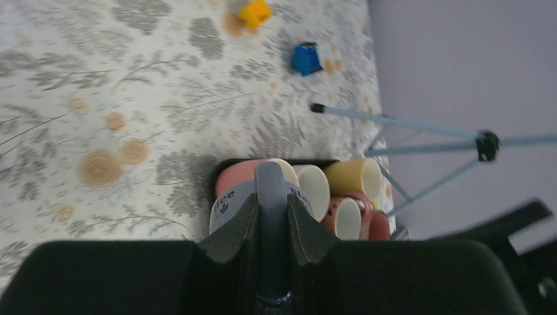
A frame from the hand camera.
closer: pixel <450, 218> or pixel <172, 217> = pixel <172, 217>
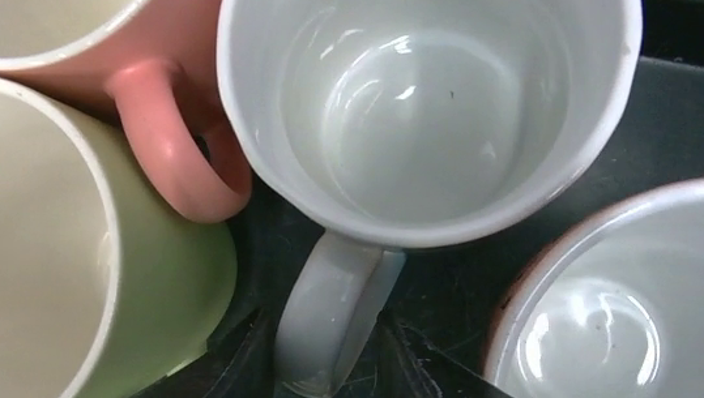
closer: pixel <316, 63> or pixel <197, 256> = pixel <197, 256>
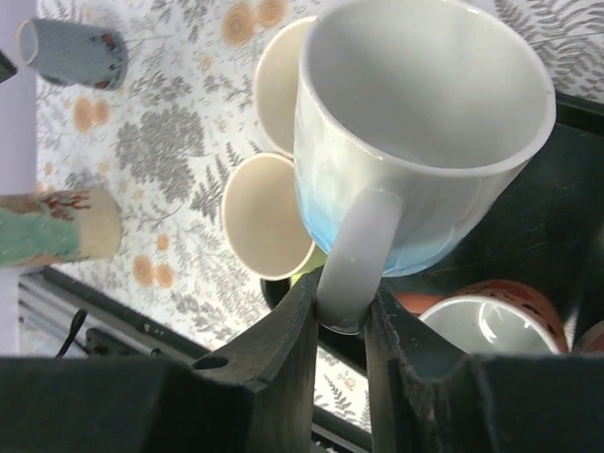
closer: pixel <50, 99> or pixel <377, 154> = pixel <377, 154>
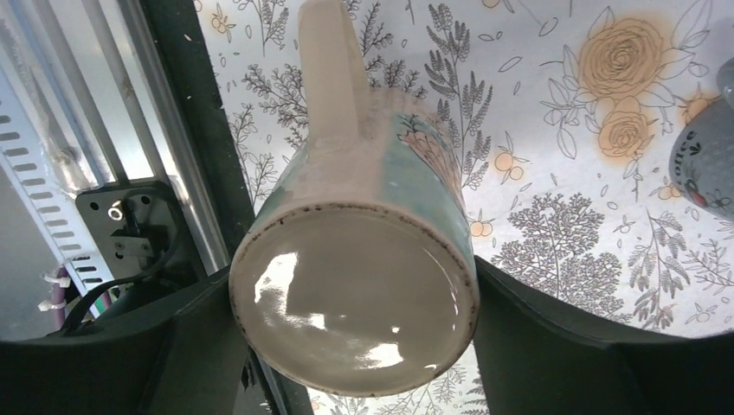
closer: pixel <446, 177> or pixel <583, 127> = pixel <446, 177>
